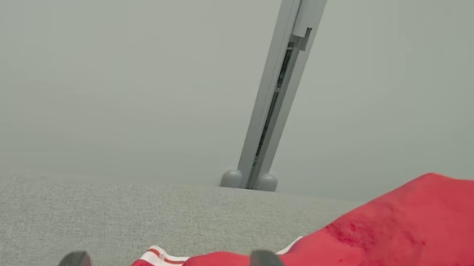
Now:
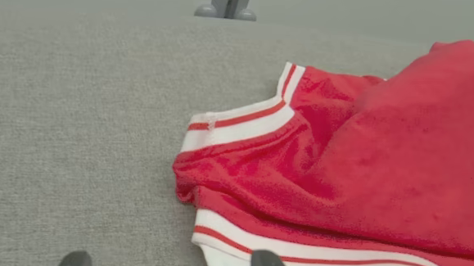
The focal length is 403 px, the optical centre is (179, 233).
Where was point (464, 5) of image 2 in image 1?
[470, 170]
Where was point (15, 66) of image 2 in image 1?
[71, 232]
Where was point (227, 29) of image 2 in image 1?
[255, 199]
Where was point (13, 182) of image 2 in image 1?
out of view
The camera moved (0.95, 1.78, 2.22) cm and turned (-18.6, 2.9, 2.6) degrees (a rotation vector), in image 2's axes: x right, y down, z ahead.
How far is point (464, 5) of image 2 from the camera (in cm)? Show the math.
Same point in image 1: (470, 170)
Lens distortion: too large to triangulate
Estimated depth ≈ 73.5 cm
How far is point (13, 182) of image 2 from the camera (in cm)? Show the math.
Same point in image 1: out of view, so can't triangulate
Estimated depth ≈ 20.4 cm
